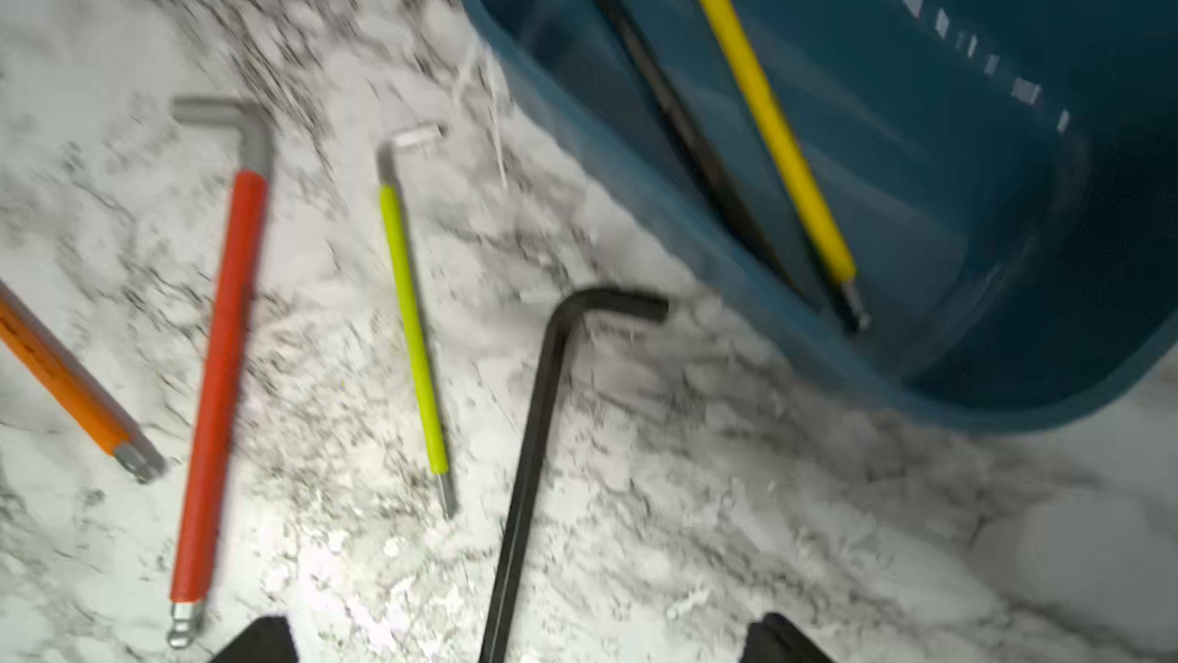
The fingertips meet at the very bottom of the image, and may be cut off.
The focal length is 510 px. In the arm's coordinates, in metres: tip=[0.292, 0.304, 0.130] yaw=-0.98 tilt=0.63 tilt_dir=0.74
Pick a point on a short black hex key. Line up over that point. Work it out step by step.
Short black hex key: pixel (645, 306)
Going straight down, the gripper lands at: (556, 543)
Error right in the image ≈ 0.038 m
Error up in the image ≈ 0.091 m
Image right, in the arm's axes = (cos(yaw), sin(yaw)) = (cos(-0.98), sin(-0.98)) = (0.557, -0.830)
Image up, in the arm's axes = (-sin(yaw), cos(yaw)) = (0.830, 0.557)
Move = error right * image right + error up * image up = 0.038 * (0.557, -0.830) + 0.091 * (0.830, 0.557) = (0.097, 0.019) m
Target = tip + move = (0.292, 0.304) + (0.097, 0.019) = (0.389, 0.323) m
Distance to move = sqrt(0.097^2 + 0.019^2) = 0.099 m
Already lined up (within 0.02 m)? 0.099 >= 0.02, so no
